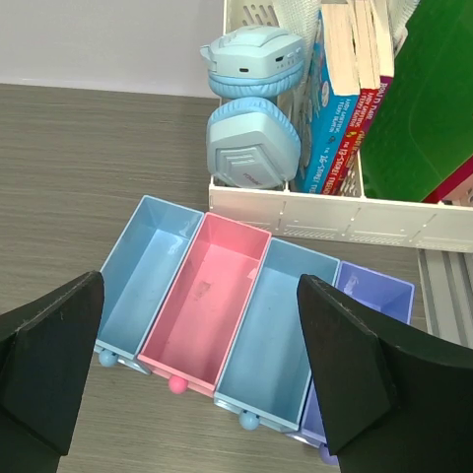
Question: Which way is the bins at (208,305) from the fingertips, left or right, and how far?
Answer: right 5 millimeters

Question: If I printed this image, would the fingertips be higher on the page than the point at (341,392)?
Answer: yes

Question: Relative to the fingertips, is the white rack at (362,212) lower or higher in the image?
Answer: higher

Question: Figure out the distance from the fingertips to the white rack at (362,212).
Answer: around 328 millimeters

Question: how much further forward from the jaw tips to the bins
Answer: around 138 millimeters

